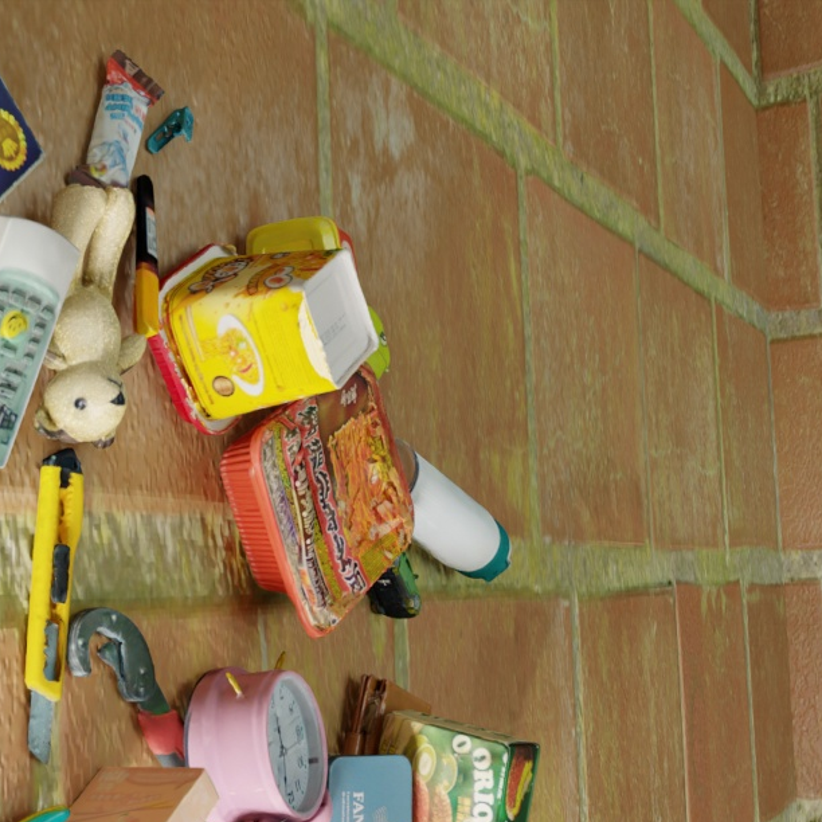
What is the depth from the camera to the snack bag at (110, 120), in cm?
79.9
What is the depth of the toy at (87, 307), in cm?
73.3
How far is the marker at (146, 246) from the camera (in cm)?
80.9
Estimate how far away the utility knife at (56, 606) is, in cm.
72.8
